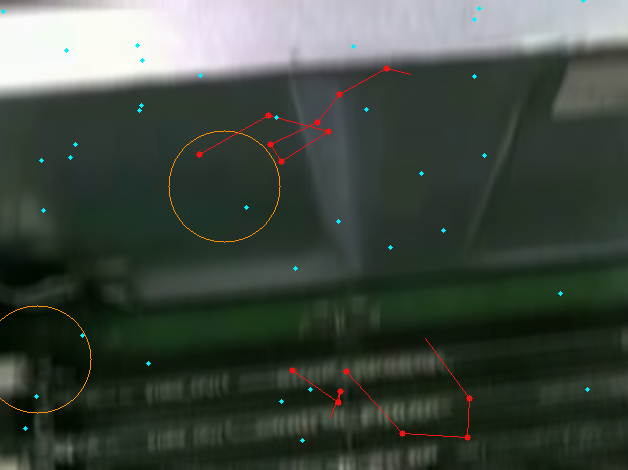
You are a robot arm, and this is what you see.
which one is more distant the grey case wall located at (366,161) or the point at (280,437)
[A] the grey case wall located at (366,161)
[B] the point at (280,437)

B

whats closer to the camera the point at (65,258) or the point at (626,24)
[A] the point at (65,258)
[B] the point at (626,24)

B

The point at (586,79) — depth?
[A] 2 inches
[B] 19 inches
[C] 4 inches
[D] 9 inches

C

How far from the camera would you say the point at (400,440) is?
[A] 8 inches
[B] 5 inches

A

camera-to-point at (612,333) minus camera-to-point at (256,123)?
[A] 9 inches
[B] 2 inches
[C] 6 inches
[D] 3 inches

D

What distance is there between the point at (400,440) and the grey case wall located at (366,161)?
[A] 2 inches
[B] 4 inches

B

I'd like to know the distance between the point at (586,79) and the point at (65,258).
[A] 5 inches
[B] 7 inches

A

